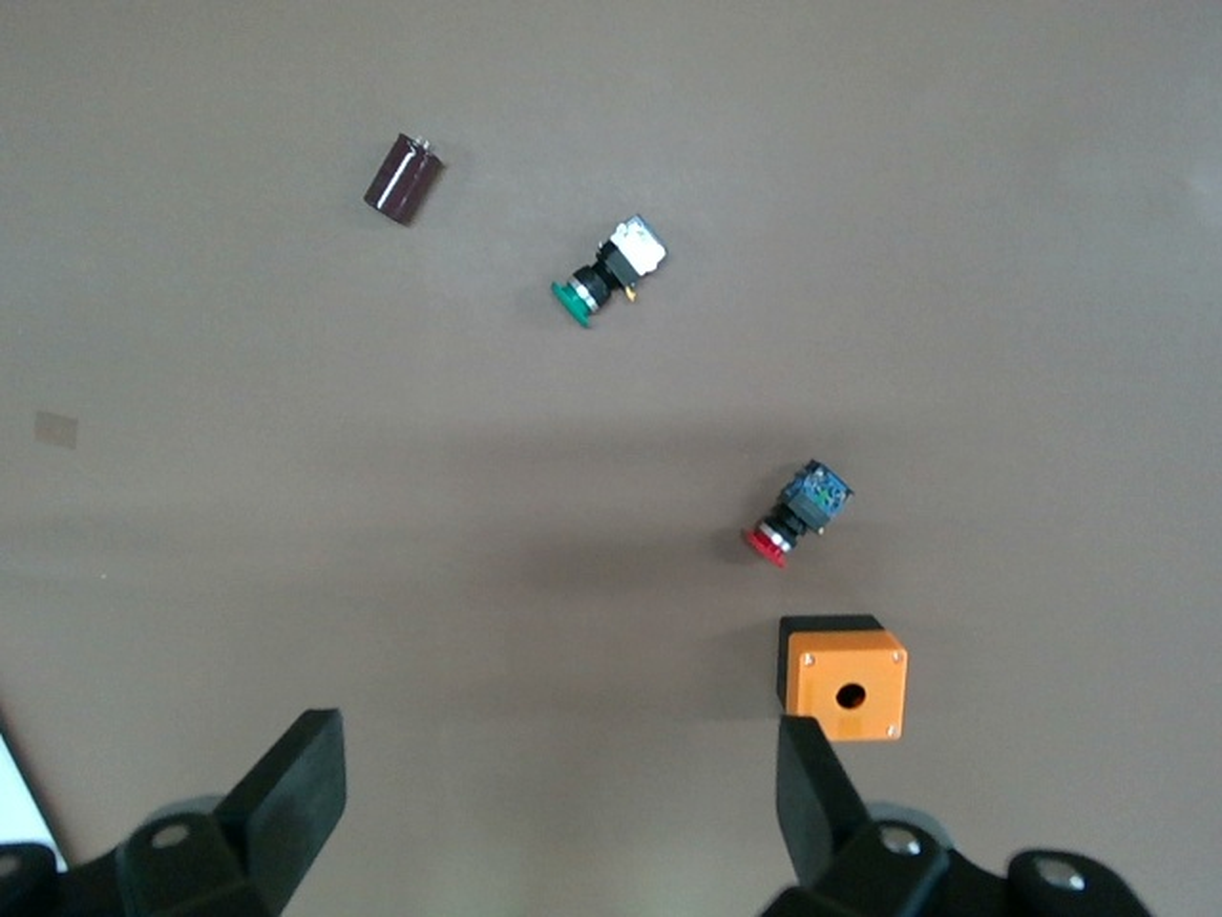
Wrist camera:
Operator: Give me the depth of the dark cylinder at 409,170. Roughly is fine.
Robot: ~0.49 metres
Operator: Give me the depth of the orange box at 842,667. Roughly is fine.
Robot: ~0.53 metres
